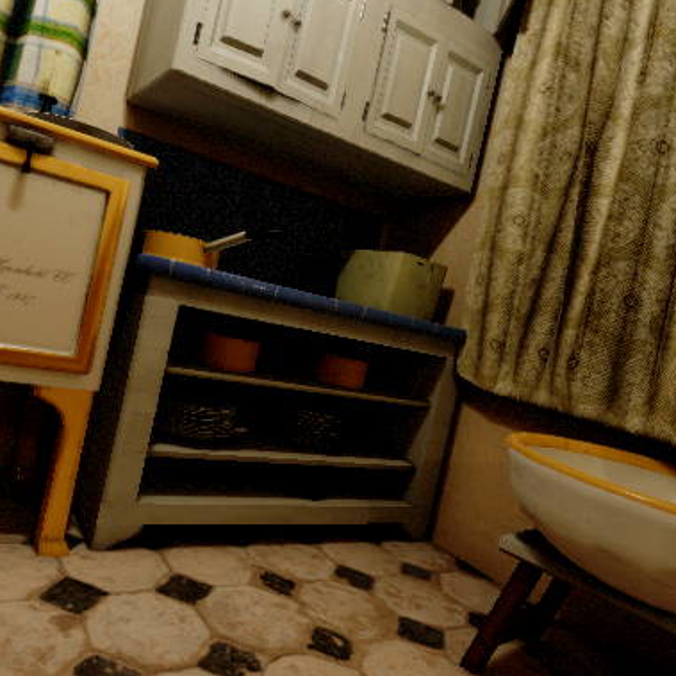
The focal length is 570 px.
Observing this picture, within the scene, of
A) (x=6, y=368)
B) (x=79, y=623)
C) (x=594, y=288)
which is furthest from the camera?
(x=594, y=288)

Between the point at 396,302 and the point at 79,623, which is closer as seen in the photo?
the point at 79,623

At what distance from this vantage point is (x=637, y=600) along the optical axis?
125cm

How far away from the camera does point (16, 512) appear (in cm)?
157

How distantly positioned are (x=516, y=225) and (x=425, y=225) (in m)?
0.54

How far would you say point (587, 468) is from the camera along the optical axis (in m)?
1.69

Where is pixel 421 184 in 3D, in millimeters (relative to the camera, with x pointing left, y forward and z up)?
(-318, 2331, 620)

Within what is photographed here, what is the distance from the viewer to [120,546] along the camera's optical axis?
1555mm

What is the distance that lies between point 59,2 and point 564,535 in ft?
6.55

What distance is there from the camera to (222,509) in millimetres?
1708

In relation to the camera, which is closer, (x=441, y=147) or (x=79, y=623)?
(x=79, y=623)

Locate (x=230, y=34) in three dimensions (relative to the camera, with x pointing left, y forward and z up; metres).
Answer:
(0.32, 1.62, 0.90)

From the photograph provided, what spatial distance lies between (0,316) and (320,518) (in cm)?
120

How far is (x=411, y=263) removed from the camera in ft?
7.12

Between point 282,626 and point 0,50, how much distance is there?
186 cm

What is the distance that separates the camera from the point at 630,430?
172cm

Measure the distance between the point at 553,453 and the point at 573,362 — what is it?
11.6 inches

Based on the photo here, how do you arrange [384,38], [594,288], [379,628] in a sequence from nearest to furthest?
1. [379,628]
2. [594,288]
3. [384,38]

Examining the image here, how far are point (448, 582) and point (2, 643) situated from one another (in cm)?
135

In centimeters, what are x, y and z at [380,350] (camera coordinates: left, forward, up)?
(-16, 247, -5)

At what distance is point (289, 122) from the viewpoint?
1.84 metres

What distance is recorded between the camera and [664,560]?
110 cm
